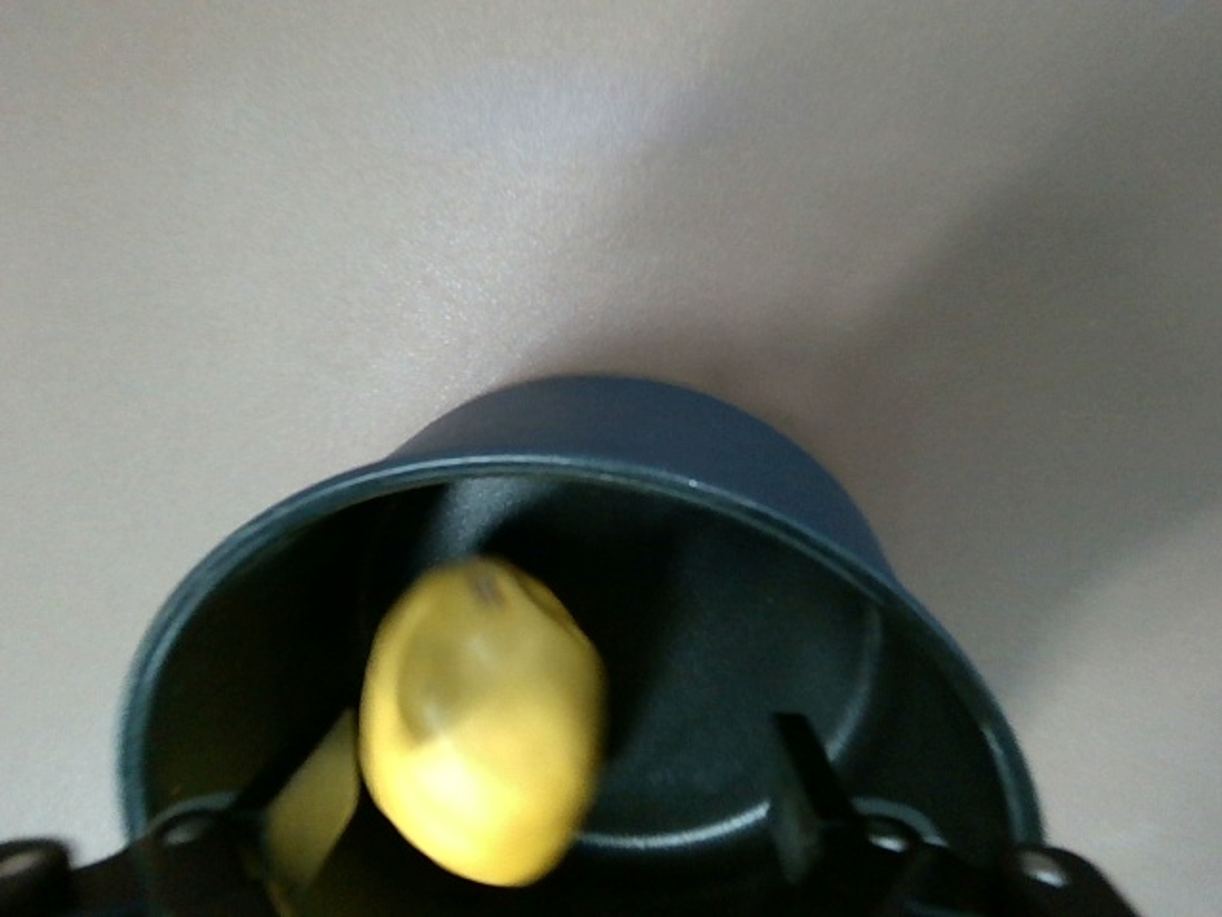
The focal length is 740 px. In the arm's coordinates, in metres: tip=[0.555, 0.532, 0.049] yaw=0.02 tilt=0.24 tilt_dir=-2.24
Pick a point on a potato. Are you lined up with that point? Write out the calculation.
Potato: pixel (482, 736)
Where the gripper would land: (567, 730)
Offset right in the picture ≈ -0.016 m
Offset up in the picture ≈ 0.006 m
Picture right, in the arm's axes = (cos(yaw), sin(yaw)) = (cos(0.02), sin(0.02)) = (1.000, 0.020)
Picture up, in the arm's axes = (-sin(yaw), cos(yaw)) = (-0.020, 1.000)
Move = offset right × picture right + offset up × picture up = -0.016 × (1.000, 0.020) + 0.006 × (-0.020, 1.000) = (-0.016, 0.006) m
New position = tip + move = (0.555, 0.532) + (-0.016, 0.006) = (0.539, 0.538) m
Distance to move = √((-0.016)² + 0.006²) = 0.017 m
Lined up (within 0.02 m)? 0.017 < 0.02, so yes
